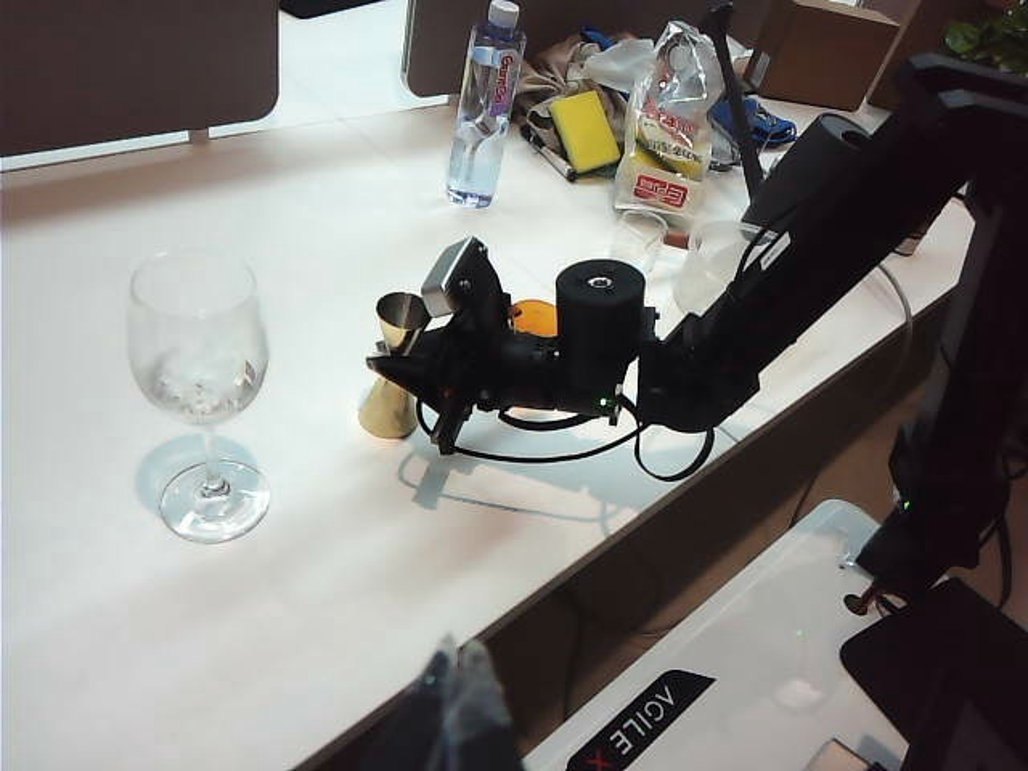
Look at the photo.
camera frame is x forward, y left, z up. where is the jigger, in cm?
(61.9, 11.9, -2.5)

With the camera at the origin and axes x forward, y left, z up, what are the coordinates of the yellow sponge in cm?
(103.3, -7.5, 37.9)

What would the coordinates of the red label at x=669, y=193 be in the camera's reference frame (x forward, y left, z up), in cm?
(96.4, -18.6, 25.6)

